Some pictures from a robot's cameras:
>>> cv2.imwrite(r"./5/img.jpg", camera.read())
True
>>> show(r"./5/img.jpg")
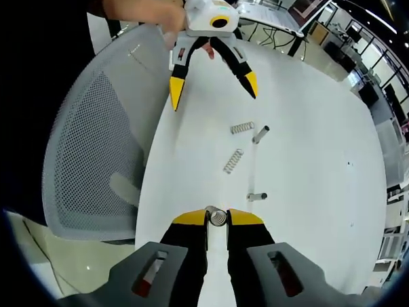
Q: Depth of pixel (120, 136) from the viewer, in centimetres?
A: ~23.1 centimetres
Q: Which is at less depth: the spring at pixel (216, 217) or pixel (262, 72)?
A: the spring at pixel (216, 217)
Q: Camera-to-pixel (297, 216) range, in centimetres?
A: ~24.1 centimetres
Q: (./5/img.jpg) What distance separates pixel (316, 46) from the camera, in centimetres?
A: ~229.7 centimetres
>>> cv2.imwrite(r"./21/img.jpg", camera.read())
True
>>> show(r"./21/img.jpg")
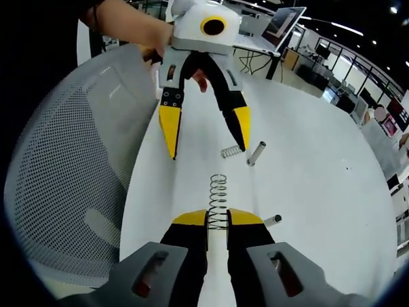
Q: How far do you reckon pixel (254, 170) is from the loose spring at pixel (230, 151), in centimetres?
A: ~5.6 centimetres
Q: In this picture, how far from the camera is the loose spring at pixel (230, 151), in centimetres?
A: ~27.2 centimetres
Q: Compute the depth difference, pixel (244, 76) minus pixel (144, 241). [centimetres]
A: ~36.7 centimetres
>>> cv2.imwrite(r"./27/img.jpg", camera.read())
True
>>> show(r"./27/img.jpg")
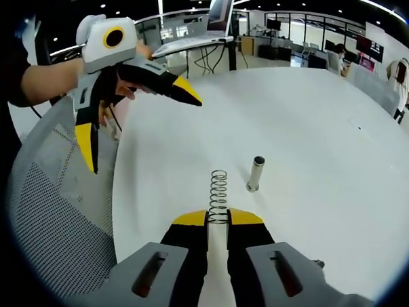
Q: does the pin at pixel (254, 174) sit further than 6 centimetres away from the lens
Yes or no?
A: yes
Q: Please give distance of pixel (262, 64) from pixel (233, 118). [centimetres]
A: ~398.2 centimetres
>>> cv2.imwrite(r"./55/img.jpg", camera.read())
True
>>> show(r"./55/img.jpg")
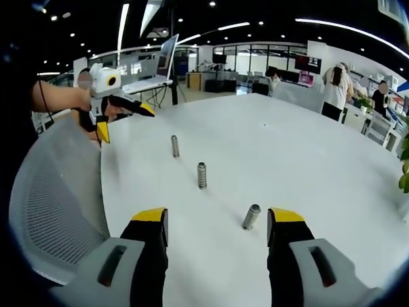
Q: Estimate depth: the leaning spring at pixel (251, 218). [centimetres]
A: ~17.7 centimetres
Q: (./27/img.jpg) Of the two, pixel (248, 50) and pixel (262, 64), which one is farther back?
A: pixel (248, 50)
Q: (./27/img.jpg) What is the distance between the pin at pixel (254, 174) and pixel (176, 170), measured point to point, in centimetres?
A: ~11.7 centimetres
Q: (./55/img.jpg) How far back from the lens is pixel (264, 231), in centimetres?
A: ~18.9 centimetres
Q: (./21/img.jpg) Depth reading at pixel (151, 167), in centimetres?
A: ~23.0 centimetres
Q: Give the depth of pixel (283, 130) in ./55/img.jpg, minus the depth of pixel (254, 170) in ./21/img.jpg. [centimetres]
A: 23.8 centimetres
